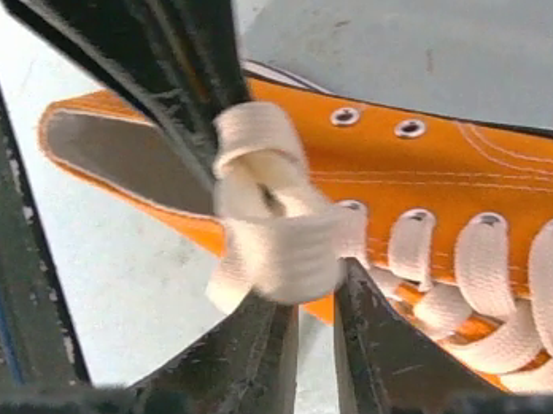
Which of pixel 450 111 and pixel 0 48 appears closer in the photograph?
pixel 450 111

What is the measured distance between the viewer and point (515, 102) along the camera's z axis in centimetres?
19.5

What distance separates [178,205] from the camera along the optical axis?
0.212 metres

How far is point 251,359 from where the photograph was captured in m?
0.091

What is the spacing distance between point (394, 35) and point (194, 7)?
112 millimetres

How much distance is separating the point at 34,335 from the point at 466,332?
0.299 m

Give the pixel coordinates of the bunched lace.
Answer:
(280, 222)

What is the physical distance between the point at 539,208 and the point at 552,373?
1.43 inches

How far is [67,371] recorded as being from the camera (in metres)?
0.372

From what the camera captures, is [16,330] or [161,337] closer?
[161,337]

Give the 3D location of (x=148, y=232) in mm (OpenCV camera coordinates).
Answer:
(-58, 11, 318)

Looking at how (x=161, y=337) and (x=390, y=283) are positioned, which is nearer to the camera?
(x=390, y=283)

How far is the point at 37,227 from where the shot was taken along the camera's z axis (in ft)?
1.251

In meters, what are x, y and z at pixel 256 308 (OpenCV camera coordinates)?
(-0.003, 0.016, 0.111)

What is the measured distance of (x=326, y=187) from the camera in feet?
0.591

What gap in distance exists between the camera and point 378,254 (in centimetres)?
16.0

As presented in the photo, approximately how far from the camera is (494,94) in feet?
0.652

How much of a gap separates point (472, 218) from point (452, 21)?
76mm
